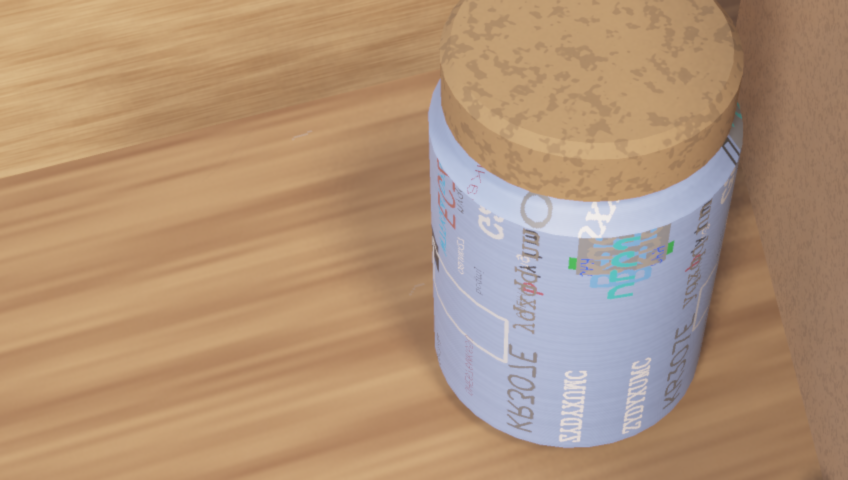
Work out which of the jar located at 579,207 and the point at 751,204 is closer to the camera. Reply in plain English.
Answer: Between the point at 751,204 and the jar located at 579,207, the nearer to the camera turns out to be the jar located at 579,207.
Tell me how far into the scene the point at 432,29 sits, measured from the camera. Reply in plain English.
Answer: In camera coordinates, the point at 432,29 has a depth of 35.0 inches.
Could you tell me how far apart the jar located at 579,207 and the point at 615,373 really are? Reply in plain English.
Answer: The segment joining the jar located at 579,207 and the point at 615,373 has a length of 1.9 inches.
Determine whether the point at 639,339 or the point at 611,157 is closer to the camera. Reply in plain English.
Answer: From the camera's viewpoint, the closer of the point at 639,339 and the point at 611,157 is the point at 611,157.
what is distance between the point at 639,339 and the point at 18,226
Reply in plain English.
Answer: The real-world distance between the point at 639,339 and the point at 18,226 is approximately 6.5 inches.
